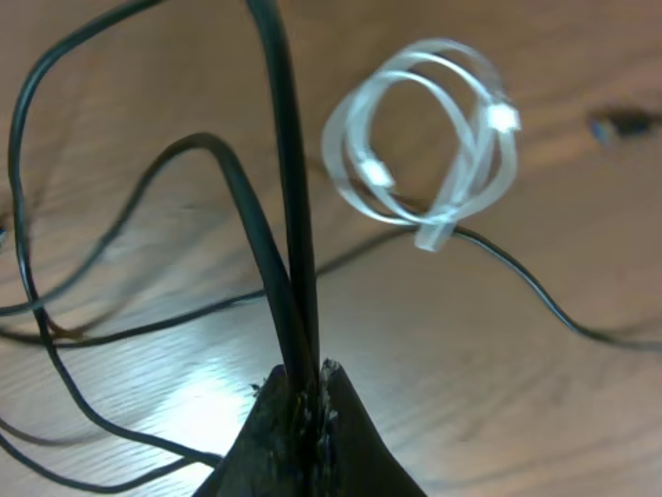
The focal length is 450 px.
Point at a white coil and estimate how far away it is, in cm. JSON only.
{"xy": [473, 188], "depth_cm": 29.4}
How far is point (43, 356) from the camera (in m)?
0.282
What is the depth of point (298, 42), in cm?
26.4
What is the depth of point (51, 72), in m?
0.252
